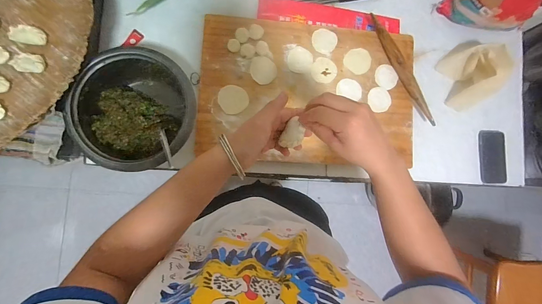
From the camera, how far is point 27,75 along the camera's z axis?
452mm

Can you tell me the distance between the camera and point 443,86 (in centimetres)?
72.9

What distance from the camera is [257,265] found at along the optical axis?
0.943ft

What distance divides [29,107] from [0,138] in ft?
0.23

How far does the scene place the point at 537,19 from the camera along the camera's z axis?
1.10 metres

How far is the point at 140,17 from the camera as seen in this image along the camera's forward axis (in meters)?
0.66

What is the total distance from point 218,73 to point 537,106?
1.32m

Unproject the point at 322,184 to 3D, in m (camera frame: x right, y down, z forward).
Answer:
(0.281, 0.175, 1.384)

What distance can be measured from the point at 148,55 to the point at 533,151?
5.027ft

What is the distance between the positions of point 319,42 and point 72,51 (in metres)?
0.55

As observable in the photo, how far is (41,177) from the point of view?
1244 millimetres

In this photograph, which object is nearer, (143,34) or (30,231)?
(143,34)

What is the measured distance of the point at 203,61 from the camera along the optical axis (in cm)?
64.2

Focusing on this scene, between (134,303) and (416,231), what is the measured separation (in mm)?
336

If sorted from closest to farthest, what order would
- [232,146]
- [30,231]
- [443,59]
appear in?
[232,146] < [443,59] < [30,231]

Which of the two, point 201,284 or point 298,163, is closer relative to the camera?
point 201,284

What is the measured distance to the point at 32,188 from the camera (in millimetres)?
1235

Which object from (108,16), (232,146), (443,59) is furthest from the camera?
(443,59)

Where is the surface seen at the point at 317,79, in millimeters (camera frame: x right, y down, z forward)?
(123, -191, 674)

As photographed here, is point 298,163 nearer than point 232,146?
No

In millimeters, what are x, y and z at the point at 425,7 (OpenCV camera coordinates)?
(459, -430, 753)

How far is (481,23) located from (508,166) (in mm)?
418

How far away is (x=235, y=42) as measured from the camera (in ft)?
2.15
